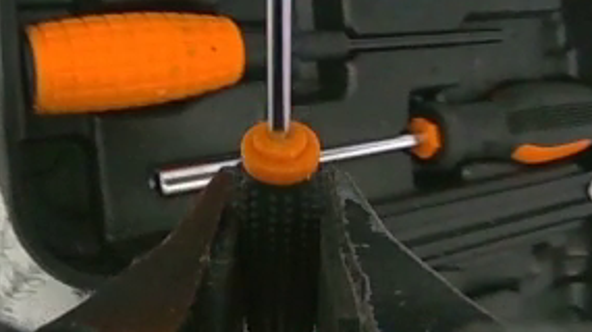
> To push the fat orange handle at (115, 61) aside, should the gripper travel along the left or right part of the frame?
left
> Mirror the photo across its vertical centre line. From the silver bar at (183, 177), which way is the screwdriver at (530, 123) now, left or right?
left
> Suppose the image is mirrored top-to-bottom; is the silver bar at (183, 177) then positioned lower in it than the fat orange handle at (115, 61)?
no
> Held up as a printed transparency and seen from its reverse side, which side of the fat orange handle at (115, 61) would the screwdriver at (530, 123) be on, left or right?
left
